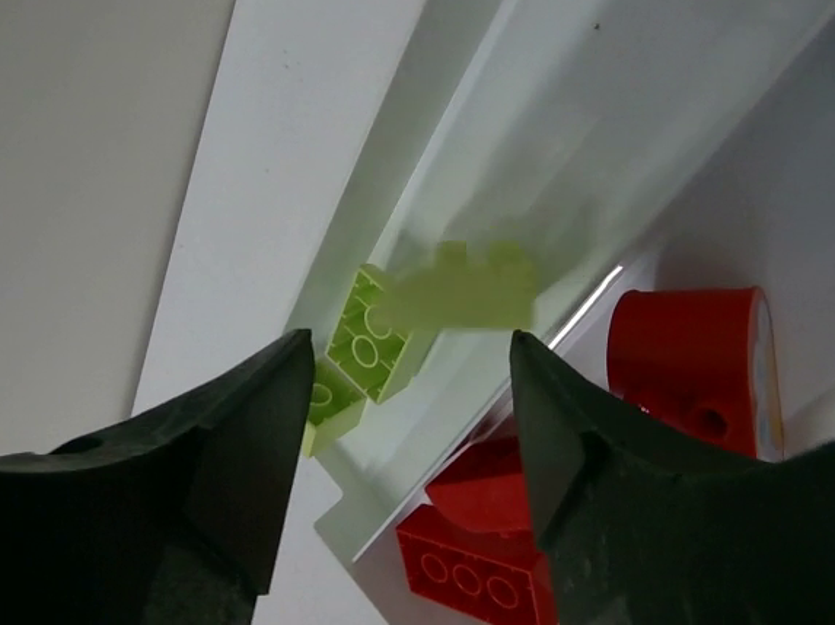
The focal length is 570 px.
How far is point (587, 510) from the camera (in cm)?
7.5
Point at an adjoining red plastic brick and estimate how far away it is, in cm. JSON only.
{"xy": [488, 577], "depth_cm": 21.3}
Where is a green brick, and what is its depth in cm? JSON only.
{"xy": [379, 356], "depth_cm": 21.6}
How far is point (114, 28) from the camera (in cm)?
20.8
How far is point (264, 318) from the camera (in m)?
0.294
